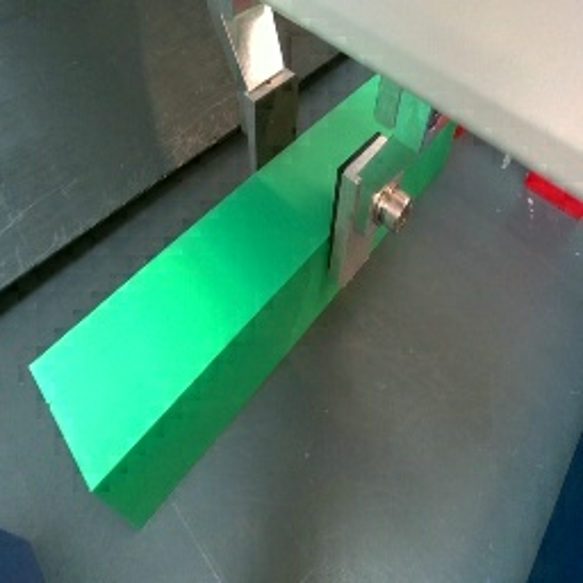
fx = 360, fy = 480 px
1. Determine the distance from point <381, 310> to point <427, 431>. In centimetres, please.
4.2 centimetres.
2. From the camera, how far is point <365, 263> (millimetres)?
168 millimetres.
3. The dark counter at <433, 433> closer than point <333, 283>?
Yes.
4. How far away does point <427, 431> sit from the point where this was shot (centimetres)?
13.1 centimetres.
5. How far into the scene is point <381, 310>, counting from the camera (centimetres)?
15.5 centimetres.
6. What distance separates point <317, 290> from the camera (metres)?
0.153 metres.
